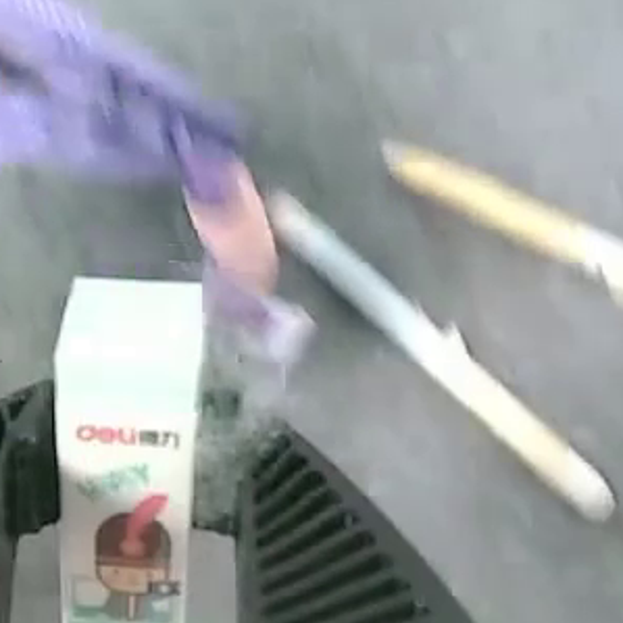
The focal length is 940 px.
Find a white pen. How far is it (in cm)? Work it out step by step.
Location: (440, 351)
Edge pixels: (269, 196), (614, 511)
Apparent size = √((614 - 269)² + (511 - 196)²) = 467 px
True size ≈ 15.4 cm
Depth = focal length × true size / apparent size = 940 × 15.4 / 467 = 31.0 cm
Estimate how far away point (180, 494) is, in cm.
12.5
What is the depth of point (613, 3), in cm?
35.8
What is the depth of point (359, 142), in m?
0.35
